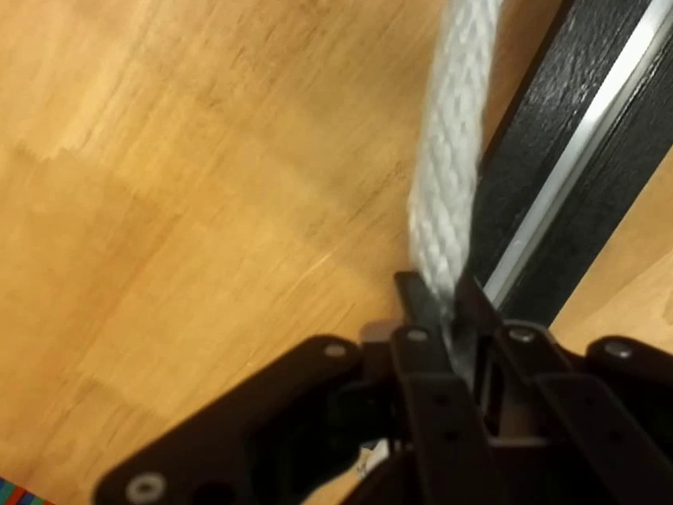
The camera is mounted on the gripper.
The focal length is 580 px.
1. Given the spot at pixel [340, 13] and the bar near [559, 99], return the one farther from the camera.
It would be the spot at pixel [340, 13].
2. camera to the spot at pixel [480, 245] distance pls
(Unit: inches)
I'd estimate 10.8 inches.
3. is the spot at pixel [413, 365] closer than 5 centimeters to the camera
no
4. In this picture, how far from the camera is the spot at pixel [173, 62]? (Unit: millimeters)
Maybe 304 millimeters.
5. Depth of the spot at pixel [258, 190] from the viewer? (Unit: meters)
Estimated at 0.335 meters.
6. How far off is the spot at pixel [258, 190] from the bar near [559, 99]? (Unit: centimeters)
roughly 16.9 centimeters
